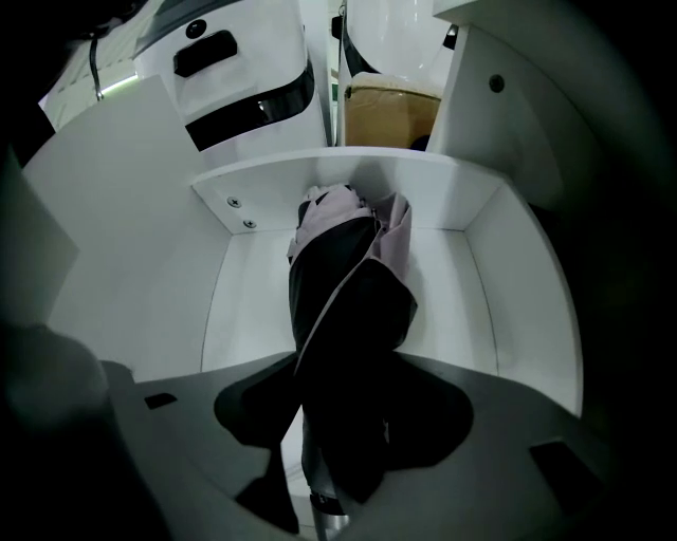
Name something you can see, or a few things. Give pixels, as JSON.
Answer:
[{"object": "open drawer", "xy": [249, 317]}, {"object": "folded umbrella", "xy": [345, 279]}]

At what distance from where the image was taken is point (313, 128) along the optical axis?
343mm

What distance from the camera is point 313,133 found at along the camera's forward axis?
0.35 m

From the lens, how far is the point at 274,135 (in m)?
0.32
